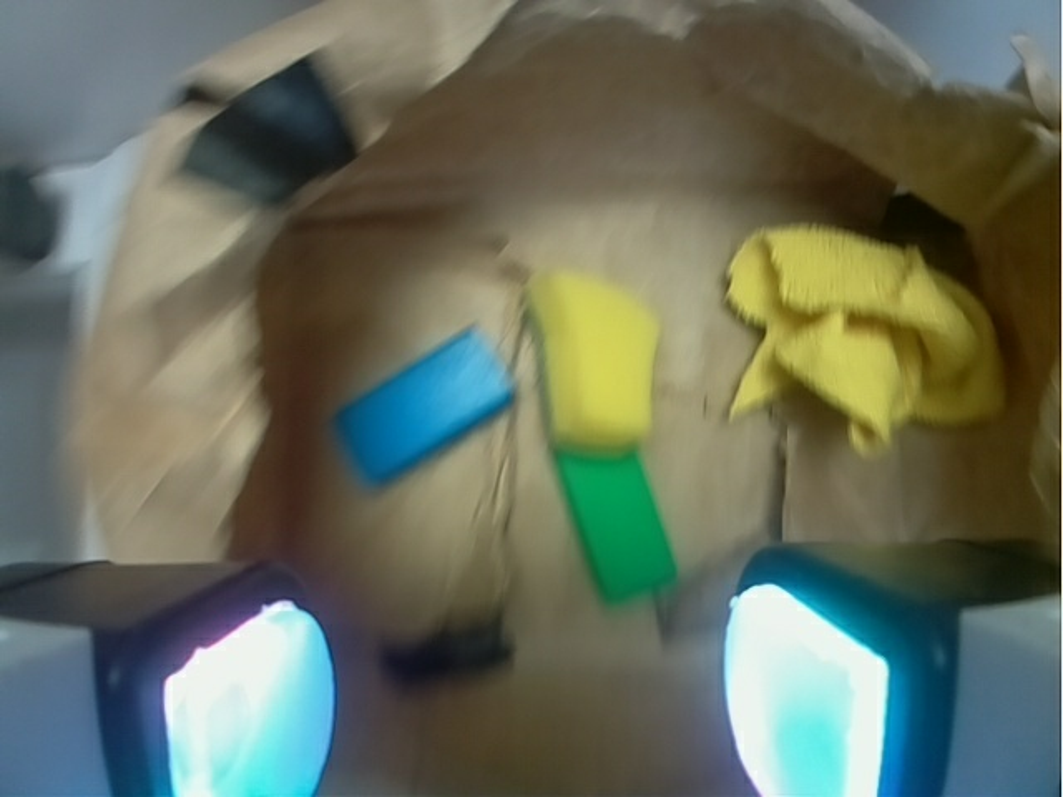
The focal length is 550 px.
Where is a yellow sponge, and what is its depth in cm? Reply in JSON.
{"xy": [600, 332], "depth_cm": 17.3}
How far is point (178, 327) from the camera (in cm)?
10.5
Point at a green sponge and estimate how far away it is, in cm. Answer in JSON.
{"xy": [607, 488], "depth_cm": 19.0}
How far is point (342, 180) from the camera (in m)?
0.192
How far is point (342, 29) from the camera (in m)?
0.111
